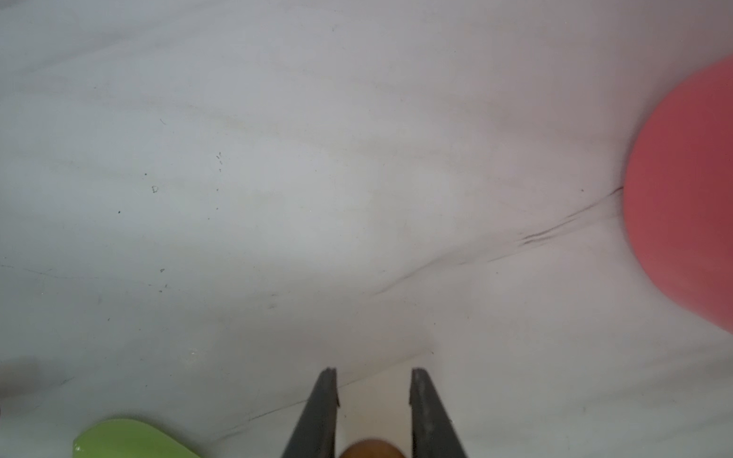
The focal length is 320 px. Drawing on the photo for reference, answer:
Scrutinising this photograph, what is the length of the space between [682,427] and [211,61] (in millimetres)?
396

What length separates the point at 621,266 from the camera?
21.0cm

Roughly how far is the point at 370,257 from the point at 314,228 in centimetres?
4.1

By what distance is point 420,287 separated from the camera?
0.217 m

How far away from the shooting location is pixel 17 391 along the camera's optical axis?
23.7 centimetres

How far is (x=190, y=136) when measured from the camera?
0.685ft

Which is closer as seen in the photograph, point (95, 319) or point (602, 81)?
point (602, 81)

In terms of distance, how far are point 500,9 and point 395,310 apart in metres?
0.194

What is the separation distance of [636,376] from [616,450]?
52mm

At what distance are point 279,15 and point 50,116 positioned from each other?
16.6 centimetres

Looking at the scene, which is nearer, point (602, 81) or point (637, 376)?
point (602, 81)

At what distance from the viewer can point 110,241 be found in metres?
0.220

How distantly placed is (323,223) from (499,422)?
7.07 inches

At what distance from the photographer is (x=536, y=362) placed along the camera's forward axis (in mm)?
221

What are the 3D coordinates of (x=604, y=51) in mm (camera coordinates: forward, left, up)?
(192, -151, 105)

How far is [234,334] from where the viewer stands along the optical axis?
0.225 m

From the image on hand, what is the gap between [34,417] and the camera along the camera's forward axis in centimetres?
23.9

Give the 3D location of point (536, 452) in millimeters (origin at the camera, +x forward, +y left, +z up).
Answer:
(230, -120, -147)

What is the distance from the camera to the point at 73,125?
0.211 metres

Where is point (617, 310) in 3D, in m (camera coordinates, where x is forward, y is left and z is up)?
(0.214, -0.170, -0.051)

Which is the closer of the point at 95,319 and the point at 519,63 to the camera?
the point at 519,63
